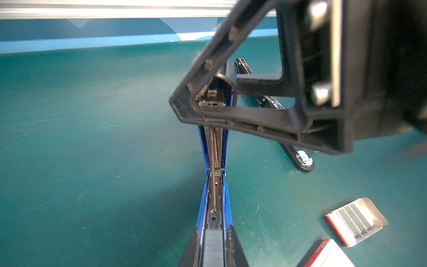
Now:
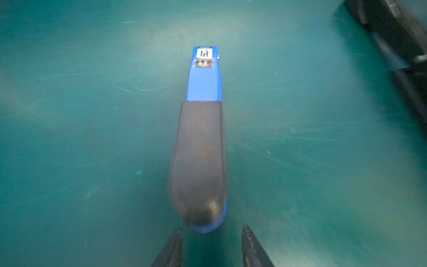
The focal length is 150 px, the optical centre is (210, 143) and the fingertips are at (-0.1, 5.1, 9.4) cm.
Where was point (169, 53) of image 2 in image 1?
[131, 101]
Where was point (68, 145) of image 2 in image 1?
[56, 168]
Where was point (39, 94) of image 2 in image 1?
[22, 135]
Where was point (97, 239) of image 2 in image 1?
[93, 223]
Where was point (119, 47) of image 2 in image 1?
[90, 99]
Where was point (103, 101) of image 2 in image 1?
[83, 135]
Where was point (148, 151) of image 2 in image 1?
[123, 162]
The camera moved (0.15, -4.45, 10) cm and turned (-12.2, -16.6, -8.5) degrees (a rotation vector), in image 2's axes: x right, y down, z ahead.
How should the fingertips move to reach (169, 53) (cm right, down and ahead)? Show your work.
In image 1: (131, 101)
Lens distortion: small, but non-square pixels can throw off triangulation
Depth by eye ≈ 18.5 cm
Right of the camera ≈ -5.1 cm
Down from the camera ≈ -10.4 cm
Offset = (right, down, depth) − fingertips = (-5.1, -10.4, 18.5) − (-0.1, 5.1, 9.4) = (-5.0, -15.5, 9.1) cm
Between the fingers? no
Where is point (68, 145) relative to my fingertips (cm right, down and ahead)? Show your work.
In image 1: (56, 168)
Lens distortion: small
Corrected for the turn = (56, 168) rotated by (12.2, 16.6, 8.5) degrees = (127, 118)
Shift in x = 127 − 68 = 59 px
Pixels from centre = 127 − 210 = -83 px
Depth = (focal length × move right − pixels from centre × move ahead) ÷ shift = (150 × 0.15 − (-83) × 10) ÷ 59 = (22.5 − (-830)) ÷ 59 = 852.5 ÷ 59 = 14.4 cm
Right of the camera = (x − centre x) × depth ÷ focal length = (68 − 210) × 14.4 ÷ 150 = -13.6 cm
Down from the camera = (y − centre y) × depth ÷ focal length = (145 − 143) × 14.4 ÷ 150 = 0.2 cm
Offset = (right, down, depth) − fingertips = (-13.6, 0.2, 14.4) − (-0.1, 5.1, 9.4) = (-13.5, -4.9, 5.0) cm
Between the fingers? no
